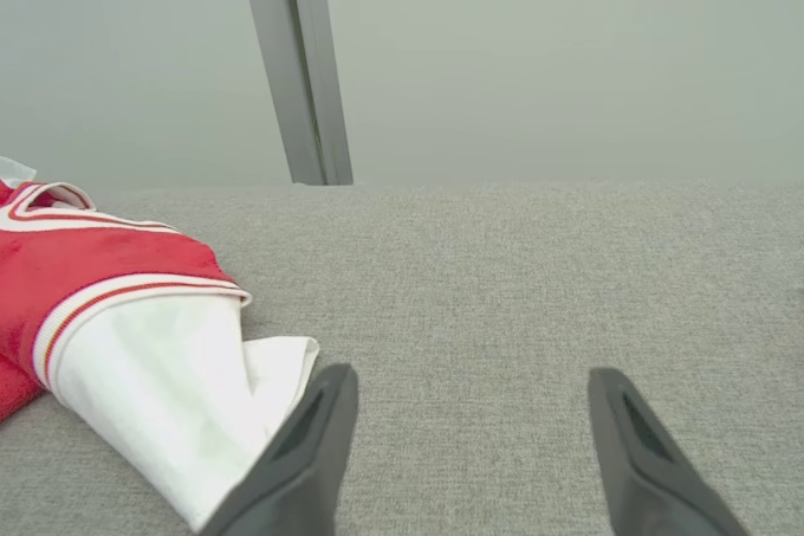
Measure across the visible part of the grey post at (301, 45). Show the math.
Real size ≈ 7.5 cm
Edges: (262, 52), (331, 41)
Apparent size = √((331 - 262)² + (52 - 41)²) = 70 px
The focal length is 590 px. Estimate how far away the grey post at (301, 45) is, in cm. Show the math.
Depth = focal length · real size / apparent size = 590 · 7.5 / 70 = 63.2 cm
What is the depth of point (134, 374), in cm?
19.0
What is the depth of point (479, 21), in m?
0.59
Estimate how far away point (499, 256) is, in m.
0.30
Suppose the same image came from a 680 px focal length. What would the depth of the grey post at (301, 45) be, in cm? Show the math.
Depth = focal length · real size / apparent size = 680 · 7.5 / 70 = 72.9 cm
